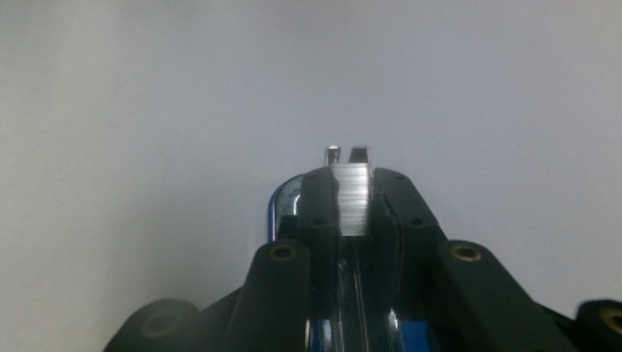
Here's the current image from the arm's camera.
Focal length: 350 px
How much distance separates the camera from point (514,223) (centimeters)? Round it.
15
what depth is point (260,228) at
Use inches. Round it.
6
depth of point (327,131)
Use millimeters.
171
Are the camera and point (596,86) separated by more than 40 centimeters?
No
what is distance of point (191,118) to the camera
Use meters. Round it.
0.17
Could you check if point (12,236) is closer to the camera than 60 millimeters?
No
